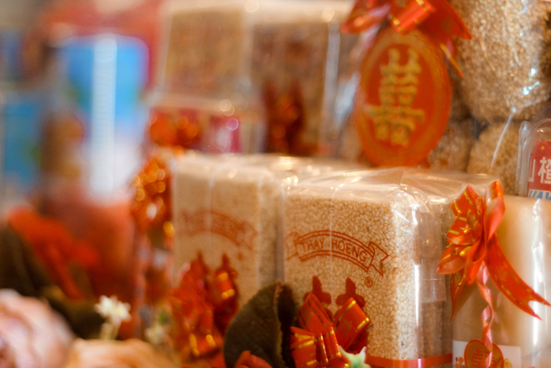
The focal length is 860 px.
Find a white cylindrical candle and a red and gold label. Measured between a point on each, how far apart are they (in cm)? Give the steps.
White cylindrical candle: pixel (509, 320), depth ≈ 60.6 cm
Red and gold label: pixel (402, 98), depth ≈ 73.2 cm
Difference in the image plane ≈ 18.3 cm
Depth difference = 73.2 - 60.6 = 12.6 cm
Distance = sqrt(difference in the image plane^2 + depth difference^2) = sqrt(18.3^2 + 12.6^2) = 22.2 cm
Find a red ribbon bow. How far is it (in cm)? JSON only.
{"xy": [483, 256], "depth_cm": 60.0}
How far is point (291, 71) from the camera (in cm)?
91.9
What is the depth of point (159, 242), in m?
0.876
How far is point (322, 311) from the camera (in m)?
0.654
